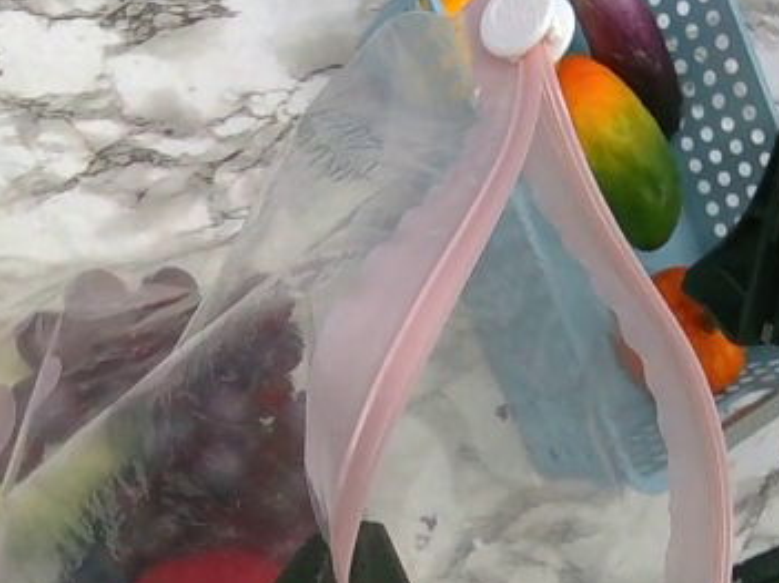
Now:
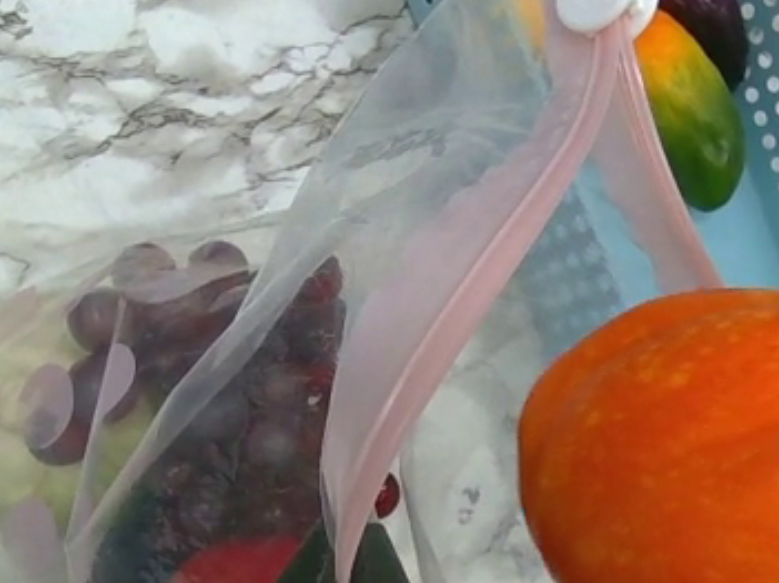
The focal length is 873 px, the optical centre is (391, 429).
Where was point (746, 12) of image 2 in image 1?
[679, 67]
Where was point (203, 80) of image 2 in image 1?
[168, 122]
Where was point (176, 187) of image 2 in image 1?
[141, 223]
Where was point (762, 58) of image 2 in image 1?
[695, 110]
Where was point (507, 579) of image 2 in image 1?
out of view
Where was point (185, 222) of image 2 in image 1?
[149, 257]
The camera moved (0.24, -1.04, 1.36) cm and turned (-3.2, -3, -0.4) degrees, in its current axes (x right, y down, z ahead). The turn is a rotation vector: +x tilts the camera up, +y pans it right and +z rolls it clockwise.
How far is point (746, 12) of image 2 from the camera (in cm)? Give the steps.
Match in image 1: (679, 67)
Lens distortion: small
Corrected for the turn = (679, 67) rotated by (3.2, 3, 0.4) degrees = (742, 3)
Disparity in y = 3 - 12 = -9 px, too small to triangulate
Depth ~ 50.3 cm
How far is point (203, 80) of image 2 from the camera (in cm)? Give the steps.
Match in image 1: (168, 122)
Lens distortion: small
Corrected for the turn = (168, 122) rotated by (3.2, 3, 0.4) degrees = (214, 69)
Disparity in x = 214 - 203 = 11 px
Pixels from centre = 214 - 391 = -177 px
Depth = (focal length * move right - pixels from centre * move ahead) / disparity = (873 * 0.24 - (-177) * 1.36) / 11 = (209.52 - (-240.72)) / 11 = 450.24 / 11 = 40.9 cm
